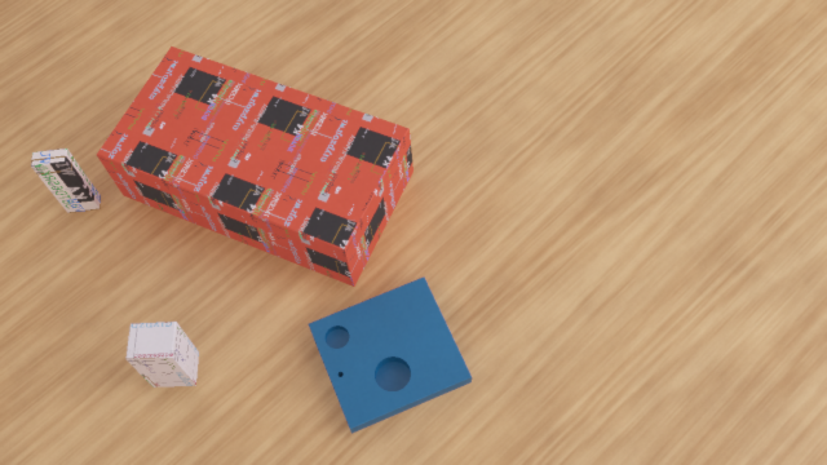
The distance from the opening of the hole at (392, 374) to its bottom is 1.1 cm.
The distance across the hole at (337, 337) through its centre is 1.8 cm.
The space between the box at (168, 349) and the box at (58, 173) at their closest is 13.7 cm.
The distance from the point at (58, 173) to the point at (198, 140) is 10.6 cm.
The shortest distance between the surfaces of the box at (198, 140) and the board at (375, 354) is 1.8 cm.
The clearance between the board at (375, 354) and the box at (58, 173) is 20.3 cm.
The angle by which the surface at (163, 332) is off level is 0°.
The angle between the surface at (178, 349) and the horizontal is 89°.
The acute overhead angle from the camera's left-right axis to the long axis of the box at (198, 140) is 24°.
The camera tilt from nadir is 27°.
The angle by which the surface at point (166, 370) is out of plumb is 0°.
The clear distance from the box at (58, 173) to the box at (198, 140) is 1.8 cm.
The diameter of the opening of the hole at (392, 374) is 2.6 cm.
